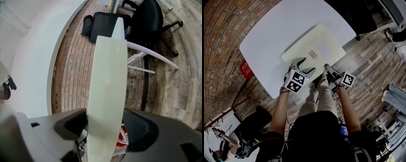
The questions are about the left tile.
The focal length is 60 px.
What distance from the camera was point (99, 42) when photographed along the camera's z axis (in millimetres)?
82

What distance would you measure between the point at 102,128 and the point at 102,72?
84 mm

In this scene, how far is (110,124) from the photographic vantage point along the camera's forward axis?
0.074 m

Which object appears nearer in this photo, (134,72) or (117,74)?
(117,74)

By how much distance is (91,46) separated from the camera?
0.749m

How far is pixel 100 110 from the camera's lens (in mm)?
75

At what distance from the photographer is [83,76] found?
0.727 metres

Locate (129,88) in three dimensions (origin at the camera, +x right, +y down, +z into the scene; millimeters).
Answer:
(379, 106, 720)

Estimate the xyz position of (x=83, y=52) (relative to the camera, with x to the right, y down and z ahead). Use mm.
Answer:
(-252, -391, 739)

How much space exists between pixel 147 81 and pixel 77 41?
1.210 m

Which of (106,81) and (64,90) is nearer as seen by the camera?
(106,81)

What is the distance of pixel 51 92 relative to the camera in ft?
2.264

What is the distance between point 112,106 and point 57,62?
959 mm

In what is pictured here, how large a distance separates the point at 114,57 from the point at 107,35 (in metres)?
0.783

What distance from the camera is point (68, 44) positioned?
73.2 centimetres

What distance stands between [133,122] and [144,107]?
960 millimetres

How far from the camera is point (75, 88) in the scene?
2.349 ft

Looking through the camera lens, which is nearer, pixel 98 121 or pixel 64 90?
pixel 98 121

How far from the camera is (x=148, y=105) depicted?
24.73 inches

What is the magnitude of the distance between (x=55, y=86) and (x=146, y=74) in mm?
1330

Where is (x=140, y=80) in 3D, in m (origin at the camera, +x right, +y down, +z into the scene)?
(0.575, -0.008, 0.732)
